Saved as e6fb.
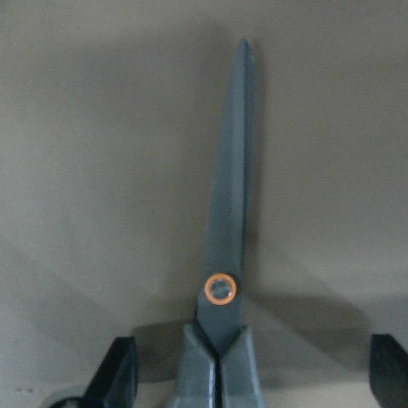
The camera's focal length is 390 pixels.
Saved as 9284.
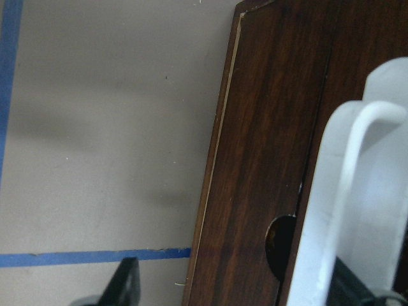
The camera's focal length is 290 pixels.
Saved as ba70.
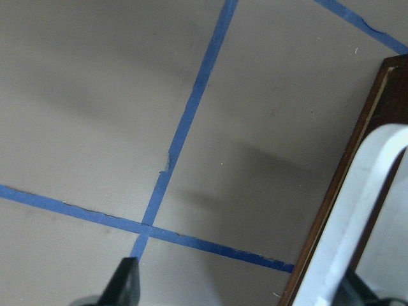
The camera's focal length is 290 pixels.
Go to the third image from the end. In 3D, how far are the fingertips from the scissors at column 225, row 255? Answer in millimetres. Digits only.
51
